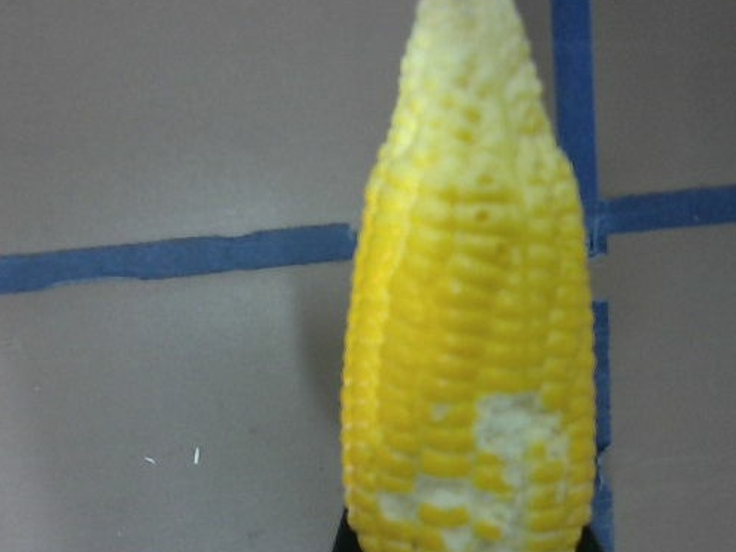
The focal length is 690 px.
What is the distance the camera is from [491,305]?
4.27 inches

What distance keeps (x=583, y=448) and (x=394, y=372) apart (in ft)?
0.116

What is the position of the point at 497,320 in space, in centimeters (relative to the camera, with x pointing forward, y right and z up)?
(10.8, 2.1, -0.7)

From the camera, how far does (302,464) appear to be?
232mm

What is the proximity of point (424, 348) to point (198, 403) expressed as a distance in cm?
13.8

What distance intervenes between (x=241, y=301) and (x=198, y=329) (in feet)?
0.055

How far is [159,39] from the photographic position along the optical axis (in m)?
0.212

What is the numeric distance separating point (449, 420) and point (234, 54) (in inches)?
5.78

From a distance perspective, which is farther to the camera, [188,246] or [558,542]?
[188,246]

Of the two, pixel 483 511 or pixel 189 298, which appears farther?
pixel 189 298

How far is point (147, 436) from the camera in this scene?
0.754ft

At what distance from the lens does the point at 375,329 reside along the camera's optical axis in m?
0.116

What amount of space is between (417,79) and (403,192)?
1.9cm

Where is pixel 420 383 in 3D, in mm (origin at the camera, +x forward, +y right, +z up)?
(110, 8, -17)

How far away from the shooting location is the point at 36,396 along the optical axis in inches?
9.05

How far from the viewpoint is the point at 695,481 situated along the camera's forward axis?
0.226 metres

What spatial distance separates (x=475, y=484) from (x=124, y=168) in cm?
15.8

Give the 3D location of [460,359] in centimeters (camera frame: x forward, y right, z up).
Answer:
(10.8, 1.5, -1.3)

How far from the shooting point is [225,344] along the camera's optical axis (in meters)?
0.226

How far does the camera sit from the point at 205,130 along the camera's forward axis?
21.6cm

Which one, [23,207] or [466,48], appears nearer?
[466,48]
